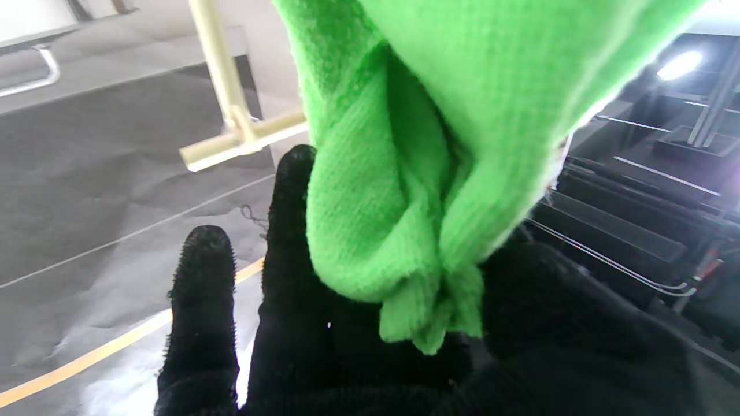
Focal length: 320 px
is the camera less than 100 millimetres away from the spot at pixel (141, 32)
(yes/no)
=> no
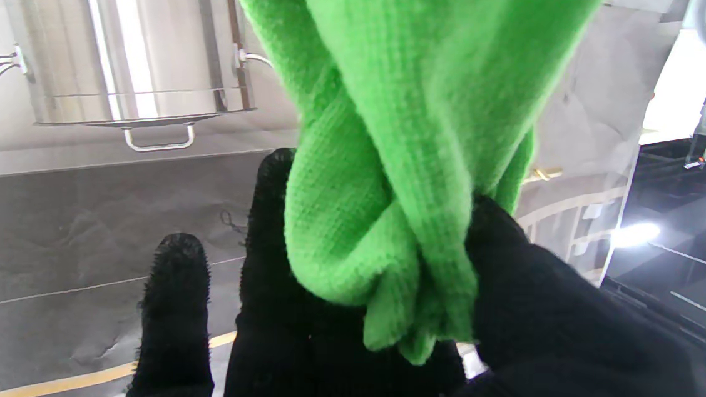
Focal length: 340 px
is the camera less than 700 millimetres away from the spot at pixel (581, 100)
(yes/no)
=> no
